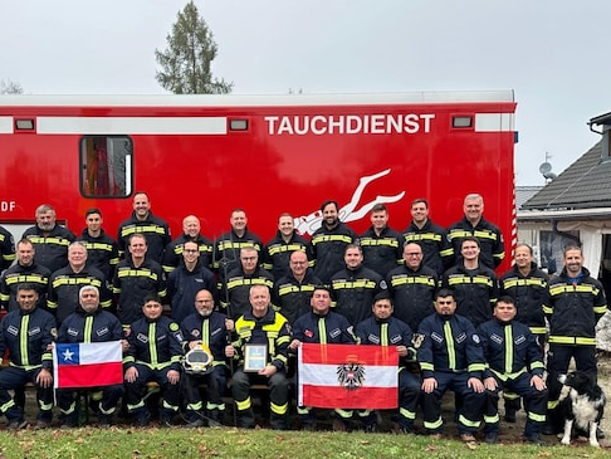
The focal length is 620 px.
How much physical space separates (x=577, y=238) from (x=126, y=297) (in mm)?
14883

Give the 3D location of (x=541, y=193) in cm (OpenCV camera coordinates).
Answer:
(813, -122, 2286)

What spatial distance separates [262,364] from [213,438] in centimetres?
106

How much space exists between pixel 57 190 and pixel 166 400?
2.96 meters

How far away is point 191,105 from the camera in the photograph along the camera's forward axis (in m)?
7.57

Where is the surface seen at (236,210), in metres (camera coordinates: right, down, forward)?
(-0.80, -0.22, 7.22)

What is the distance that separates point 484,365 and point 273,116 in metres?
3.72

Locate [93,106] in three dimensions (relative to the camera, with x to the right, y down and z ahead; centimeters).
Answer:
(-259, -151, 747)

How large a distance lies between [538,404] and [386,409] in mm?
1558

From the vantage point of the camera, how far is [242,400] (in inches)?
262

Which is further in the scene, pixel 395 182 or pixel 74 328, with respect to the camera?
pixel 395 182

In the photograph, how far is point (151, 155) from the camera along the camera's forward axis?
7548 mm

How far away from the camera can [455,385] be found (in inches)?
262

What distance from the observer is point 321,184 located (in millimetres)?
7682

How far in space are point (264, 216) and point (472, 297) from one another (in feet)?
8.49

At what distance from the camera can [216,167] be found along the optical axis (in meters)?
7.63

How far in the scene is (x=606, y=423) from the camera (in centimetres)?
784

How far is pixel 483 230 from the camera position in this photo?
7.39 m

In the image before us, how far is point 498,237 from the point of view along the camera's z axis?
7463mm
